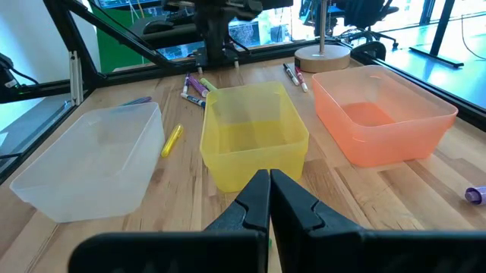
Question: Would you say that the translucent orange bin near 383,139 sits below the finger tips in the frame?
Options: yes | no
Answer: no

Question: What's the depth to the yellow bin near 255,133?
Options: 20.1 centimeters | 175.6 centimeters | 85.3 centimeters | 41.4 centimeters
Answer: 41.4 centimeters

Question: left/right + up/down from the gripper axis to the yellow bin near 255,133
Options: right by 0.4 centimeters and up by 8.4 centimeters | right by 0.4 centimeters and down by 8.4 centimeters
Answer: right by 0.4 centimeters and down by 8.4 centimeters

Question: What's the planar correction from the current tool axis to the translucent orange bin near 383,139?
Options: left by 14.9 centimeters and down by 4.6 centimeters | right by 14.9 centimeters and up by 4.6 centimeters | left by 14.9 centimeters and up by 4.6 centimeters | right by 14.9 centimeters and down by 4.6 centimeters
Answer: right by 14.9 centimeters and down by 4.6 centimeters

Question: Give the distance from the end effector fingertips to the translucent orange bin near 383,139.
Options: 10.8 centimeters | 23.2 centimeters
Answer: 23.2 centimeters

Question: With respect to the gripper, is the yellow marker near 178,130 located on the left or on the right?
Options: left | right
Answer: left

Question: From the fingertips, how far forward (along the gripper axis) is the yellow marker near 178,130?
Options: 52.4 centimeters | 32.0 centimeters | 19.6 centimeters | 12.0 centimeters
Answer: 32.0 centimeters

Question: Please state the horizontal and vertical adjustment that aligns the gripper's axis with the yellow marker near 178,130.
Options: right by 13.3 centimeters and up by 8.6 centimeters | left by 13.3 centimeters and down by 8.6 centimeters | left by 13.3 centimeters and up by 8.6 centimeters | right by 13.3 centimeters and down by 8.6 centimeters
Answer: left by 13.3 centimeters and down by 8.6 centimeters

